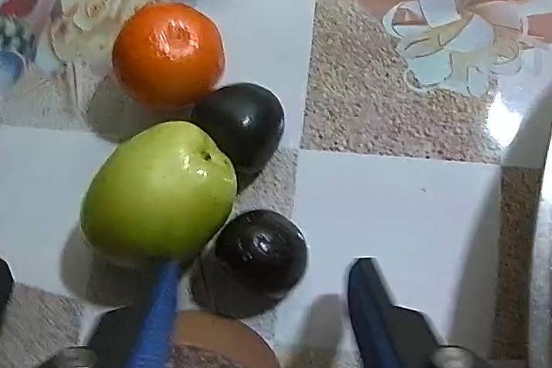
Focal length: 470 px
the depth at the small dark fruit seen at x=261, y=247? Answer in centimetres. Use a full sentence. The range from the camera to the small dark fruit seen at x=261, y=247 is 12.4 centimetres.
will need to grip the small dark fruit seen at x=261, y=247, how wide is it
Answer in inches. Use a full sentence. Width-wise, the small dark fruit seen at x=261, y=247 comes in at 0.9 inches.
